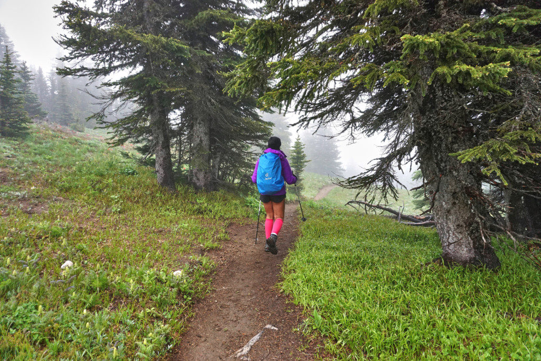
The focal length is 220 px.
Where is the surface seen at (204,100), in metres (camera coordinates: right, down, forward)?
(-2.83, -3.46, 9.29)

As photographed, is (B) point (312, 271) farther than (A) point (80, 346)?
Yes

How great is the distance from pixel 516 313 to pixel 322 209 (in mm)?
9947

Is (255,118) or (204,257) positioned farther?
(255,118)

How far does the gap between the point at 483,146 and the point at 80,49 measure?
449 inches

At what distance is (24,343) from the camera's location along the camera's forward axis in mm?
2346

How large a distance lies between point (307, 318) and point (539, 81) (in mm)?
4789

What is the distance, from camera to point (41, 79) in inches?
1896

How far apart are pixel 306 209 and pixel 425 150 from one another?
8827 millimetres

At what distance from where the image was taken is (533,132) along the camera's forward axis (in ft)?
8.26

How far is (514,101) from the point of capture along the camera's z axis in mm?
3072

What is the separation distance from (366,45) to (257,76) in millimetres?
2166

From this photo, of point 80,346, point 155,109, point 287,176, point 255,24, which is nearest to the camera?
point 80,346

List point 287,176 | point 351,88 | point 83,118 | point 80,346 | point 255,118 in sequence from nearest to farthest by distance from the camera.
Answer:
point 80,346 → point 351,88 → point 287,176 → point 255,118 → point 83,118

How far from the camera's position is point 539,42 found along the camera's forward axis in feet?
10.3

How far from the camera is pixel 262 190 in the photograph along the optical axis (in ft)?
18.3

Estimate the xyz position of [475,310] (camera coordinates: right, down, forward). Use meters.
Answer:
(2.72, 1.73, 2.87)

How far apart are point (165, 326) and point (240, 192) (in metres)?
9.15

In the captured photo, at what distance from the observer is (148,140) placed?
10594 mm

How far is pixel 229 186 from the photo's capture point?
456 inches

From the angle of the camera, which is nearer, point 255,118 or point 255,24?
point 255,24

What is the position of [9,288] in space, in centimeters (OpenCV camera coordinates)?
(-372, 154, 308)

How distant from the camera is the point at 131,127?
8977mm
